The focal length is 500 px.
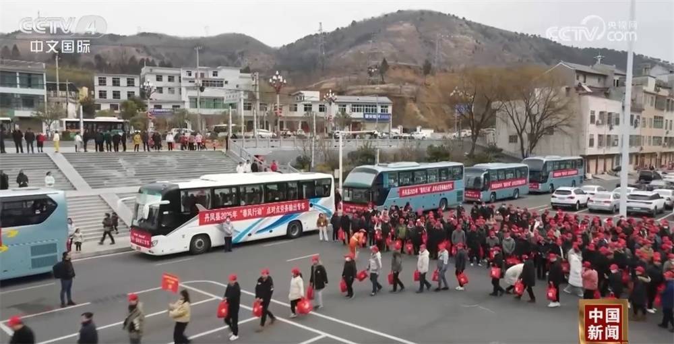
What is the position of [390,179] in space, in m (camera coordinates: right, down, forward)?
(2.80, 0.41, 26.05)

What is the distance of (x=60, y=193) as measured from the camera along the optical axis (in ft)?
50.2

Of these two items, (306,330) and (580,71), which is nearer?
(306,330)

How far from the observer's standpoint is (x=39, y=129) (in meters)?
61.8

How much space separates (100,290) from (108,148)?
2125cm

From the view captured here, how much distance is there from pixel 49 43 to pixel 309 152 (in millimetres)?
20015

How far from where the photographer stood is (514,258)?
1389 centimetres

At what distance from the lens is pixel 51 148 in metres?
31.2

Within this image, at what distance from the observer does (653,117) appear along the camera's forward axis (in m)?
69.2

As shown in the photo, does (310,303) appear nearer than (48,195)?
Yes

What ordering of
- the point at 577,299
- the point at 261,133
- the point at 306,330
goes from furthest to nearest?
the point at 261,133 → the point at 577,299 → the point at 306,330

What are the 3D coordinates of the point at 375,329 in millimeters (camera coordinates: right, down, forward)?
(833, 3382, 10711)

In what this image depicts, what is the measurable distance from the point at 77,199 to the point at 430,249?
16733 mm

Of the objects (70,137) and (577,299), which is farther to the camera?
(70,137)

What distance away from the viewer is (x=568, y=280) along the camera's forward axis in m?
13.5

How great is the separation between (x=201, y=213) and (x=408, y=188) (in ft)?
41.1

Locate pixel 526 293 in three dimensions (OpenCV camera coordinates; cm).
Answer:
(507, 324, 1336)

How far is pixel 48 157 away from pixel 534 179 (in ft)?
108

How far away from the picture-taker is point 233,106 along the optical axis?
258ft

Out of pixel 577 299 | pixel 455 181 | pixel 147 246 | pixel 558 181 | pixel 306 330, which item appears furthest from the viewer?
pixel 558 181

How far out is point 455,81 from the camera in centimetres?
6003

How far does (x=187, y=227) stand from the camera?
18.1 meters

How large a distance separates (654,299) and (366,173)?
1550 centimetres
